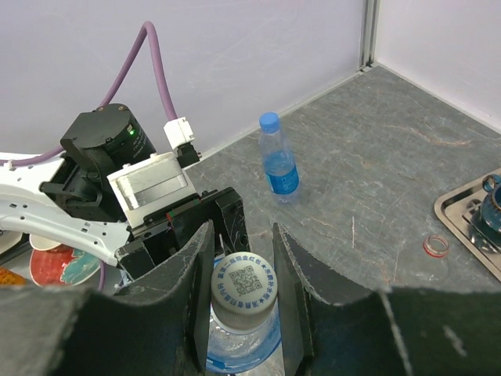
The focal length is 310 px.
First claim: the white cap @ (244, 287) is closer to the camera than the bottle @ (279, 164). Second claim: the bottle @ (279, 164) is closer to the camera than the white cap @ (244, 287). Which should be rejected, the second claim or the first claim? -> the second claim
If a rail moved the gripper sideways until it reached the bottle @ (279, 164), would it carry the gripper left or right in the camera image? -> right
Would the camera flash's light be stronger by the time it reached the white cap @ (244, 287) than at the bottle @ (279, 164)? -> yes
